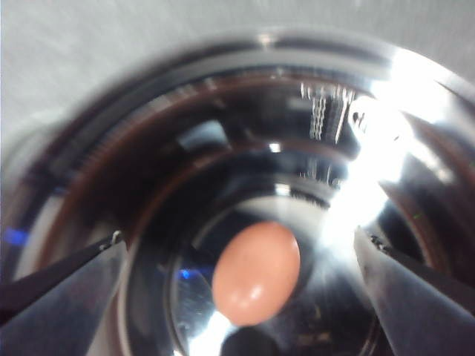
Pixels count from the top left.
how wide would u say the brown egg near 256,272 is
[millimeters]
42 millimeters
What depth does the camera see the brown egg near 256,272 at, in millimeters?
168 millimeters
